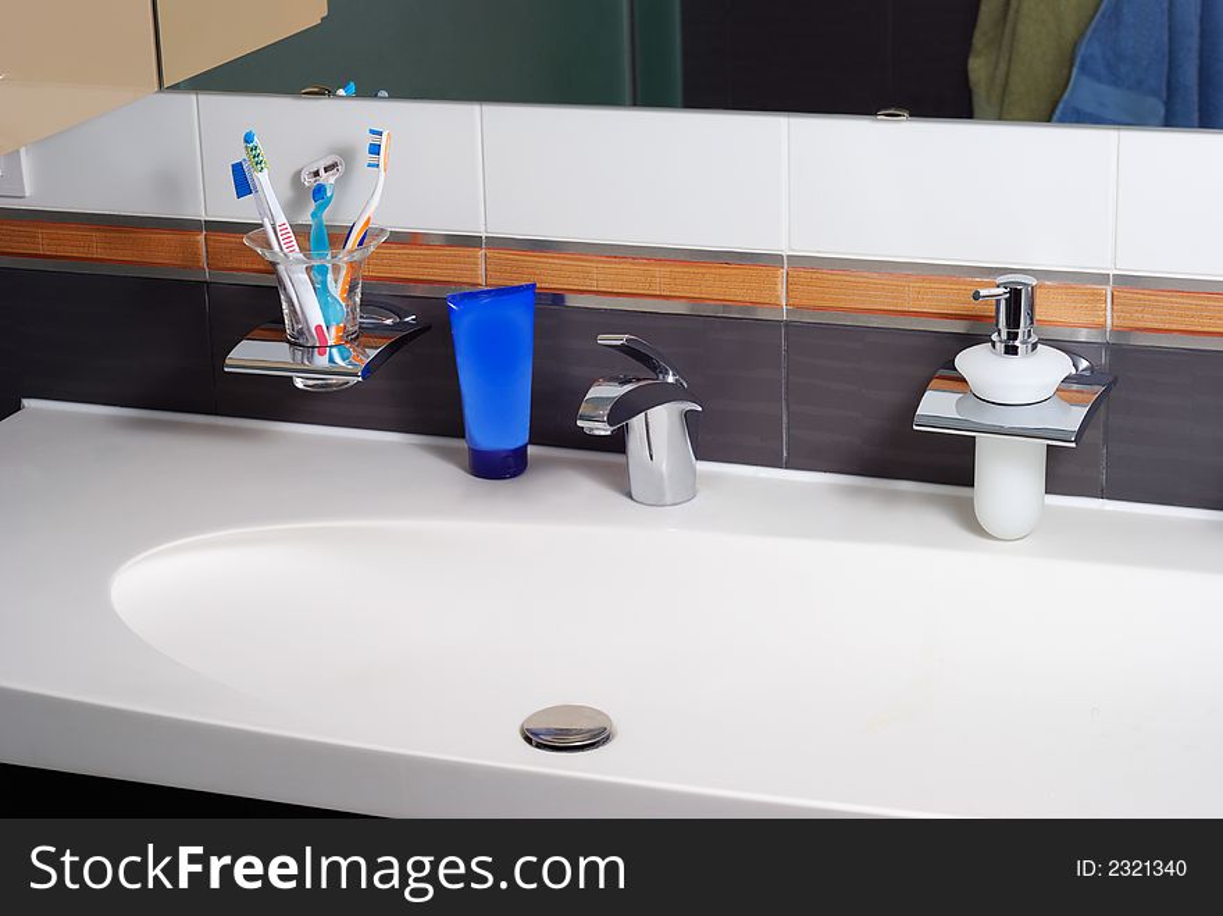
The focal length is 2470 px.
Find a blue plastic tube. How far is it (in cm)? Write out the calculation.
Pixel: (495, 375)
Opposite edges: (492, 289), (498, 478)
Size in the image = √((498 − 492)² + (478 − 289)²) = 189 px
Actual size ≈ 14.8 cm
Depth = focal length × actual size ÷ size in the image = 2470 × 14.8 ÷ 189 = 193.4 cm
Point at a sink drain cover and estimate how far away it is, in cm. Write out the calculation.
Pixel: (567, 729)
Opposite edges: (523, 730), (610, 727)
Size in the image = √((610 − 523)² + (730 − 727)²) = 87 px
Actual size ≈ 6.1 cm
Depth = focal length × actual size ÷ size in the image = 2470 × 6.1 ÷ 87 = 173.2 cm
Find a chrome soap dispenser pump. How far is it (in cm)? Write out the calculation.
Pixel: (1011, 407)
Opposite edges: (1005, 538), (1019, 274)
Size in the image = √((1019 − 1005)² + (538 − 274)²) = 264 px
Actual size ≈ 19.4 cm
Depth = focal length × actual size ÷ size in the image = 2470 × 19.4 ÷ 264 = 181.5 cm
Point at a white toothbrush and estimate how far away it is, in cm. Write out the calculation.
Pixel: (284, 242)
Opposite edges: (248, 131), (323, 350)
Size in the image = √((323 − 248)² + (350 − 131)²) = 231 px
Actual size ≈ 18.1 cm
Depth = focal length × actual size ÷ size in the image = 2470 × 18.1 ÷ 231 = 193.5 cm
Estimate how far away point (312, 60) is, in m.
1.991
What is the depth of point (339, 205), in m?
2.010
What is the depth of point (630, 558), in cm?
188.9
